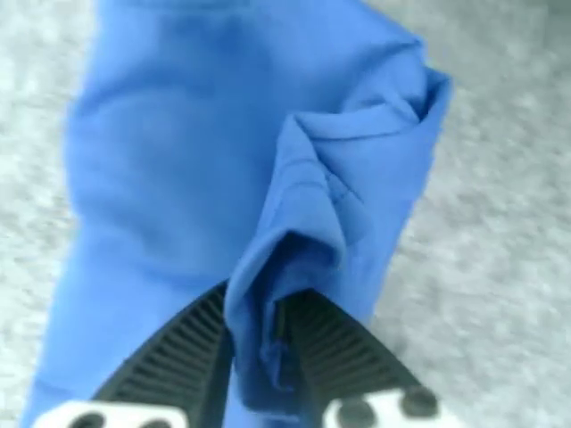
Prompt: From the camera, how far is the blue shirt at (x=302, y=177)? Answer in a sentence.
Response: That's 0.125 m.

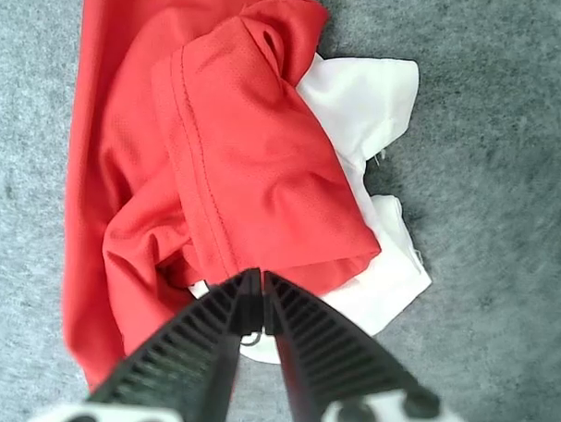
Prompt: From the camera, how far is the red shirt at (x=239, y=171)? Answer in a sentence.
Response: That's 0.187 m.

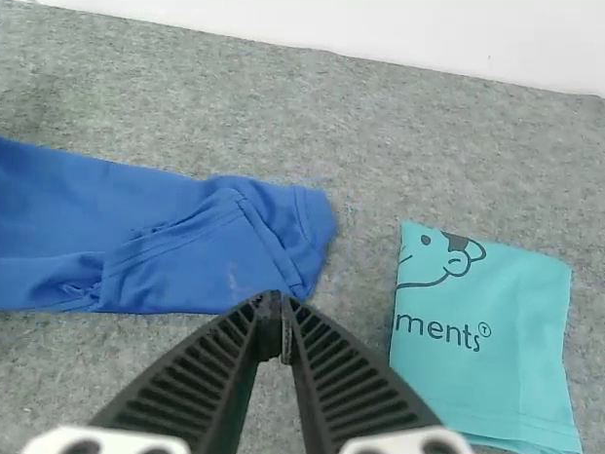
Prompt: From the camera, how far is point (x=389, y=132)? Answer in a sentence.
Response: That's 0.468 m.

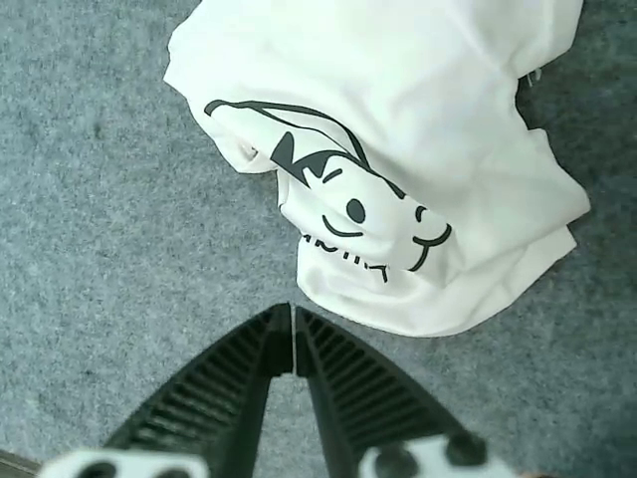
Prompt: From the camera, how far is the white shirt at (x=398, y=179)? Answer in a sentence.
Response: That's 0.198 m.

